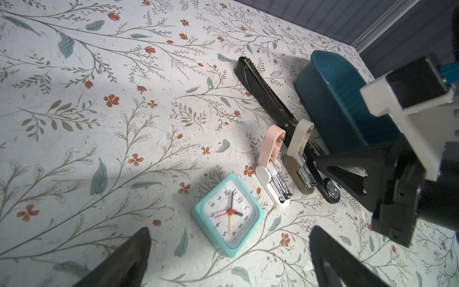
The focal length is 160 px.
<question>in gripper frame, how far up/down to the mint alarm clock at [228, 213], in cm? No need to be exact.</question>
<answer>5 cm down.</answer>
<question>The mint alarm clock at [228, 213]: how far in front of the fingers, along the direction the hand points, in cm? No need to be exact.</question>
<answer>Approx. 6 cm.</answer>
